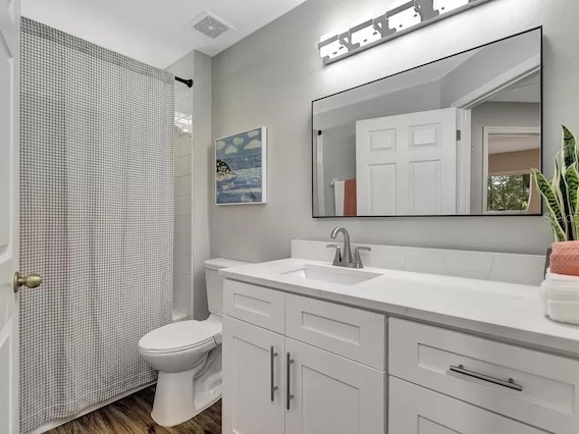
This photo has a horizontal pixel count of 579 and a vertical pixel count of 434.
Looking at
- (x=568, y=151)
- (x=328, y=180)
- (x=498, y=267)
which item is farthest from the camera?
(x=328, y=180)

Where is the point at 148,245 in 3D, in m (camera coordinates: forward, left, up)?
(1.97, 0.90, -0.18)

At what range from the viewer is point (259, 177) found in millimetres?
2099

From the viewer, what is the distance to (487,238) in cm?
131

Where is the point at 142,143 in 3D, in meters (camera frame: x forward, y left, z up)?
(1.95, 0.93, 0.47)

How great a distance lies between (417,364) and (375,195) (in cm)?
87

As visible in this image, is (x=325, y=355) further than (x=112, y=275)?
No

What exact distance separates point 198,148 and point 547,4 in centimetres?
206

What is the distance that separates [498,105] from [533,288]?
701 millimetres

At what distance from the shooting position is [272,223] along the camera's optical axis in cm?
208

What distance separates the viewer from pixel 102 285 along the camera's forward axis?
69.8 inches

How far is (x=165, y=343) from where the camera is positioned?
65.4 inches

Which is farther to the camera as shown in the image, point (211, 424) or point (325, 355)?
point (211, 424)

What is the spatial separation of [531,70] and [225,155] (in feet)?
5.81

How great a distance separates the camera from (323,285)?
45.4 inches

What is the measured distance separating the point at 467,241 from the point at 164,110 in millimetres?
1921

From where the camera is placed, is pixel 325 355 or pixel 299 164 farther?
pixel 299 164

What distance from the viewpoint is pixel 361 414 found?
1.01 meters

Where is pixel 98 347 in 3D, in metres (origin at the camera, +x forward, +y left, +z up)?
(1.76, 1.10, -0.75)

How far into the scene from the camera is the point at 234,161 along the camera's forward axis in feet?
7.40

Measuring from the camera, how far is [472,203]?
132 centimetres

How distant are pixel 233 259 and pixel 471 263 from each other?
1527 millimetres

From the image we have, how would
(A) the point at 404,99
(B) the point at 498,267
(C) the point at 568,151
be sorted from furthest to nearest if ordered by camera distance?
1. (A) the point at 404,99
2. (B) the point at 498,267
3. (C) the point at 568,151
